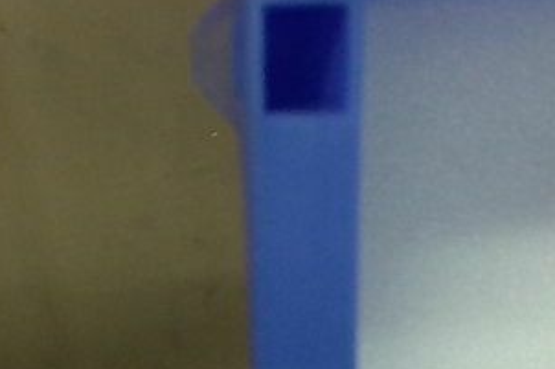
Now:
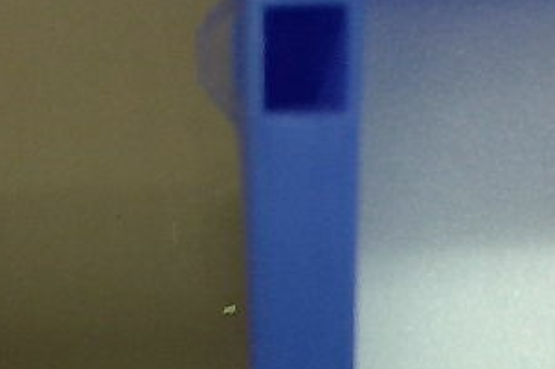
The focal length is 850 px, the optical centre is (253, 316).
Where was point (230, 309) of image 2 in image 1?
out of view
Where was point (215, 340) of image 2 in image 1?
out of view
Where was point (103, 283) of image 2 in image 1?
out of view
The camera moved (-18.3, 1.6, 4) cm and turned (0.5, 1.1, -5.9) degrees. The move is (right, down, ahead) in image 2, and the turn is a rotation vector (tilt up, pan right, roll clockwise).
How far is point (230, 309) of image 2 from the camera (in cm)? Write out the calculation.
In image 1: out of view, so can't triangulate
Depth by eye ≈ 33.9 cm
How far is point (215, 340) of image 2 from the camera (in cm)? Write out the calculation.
In image 1: out of view, so can't triangulate
Depth by eye ≈ 34.3 cm
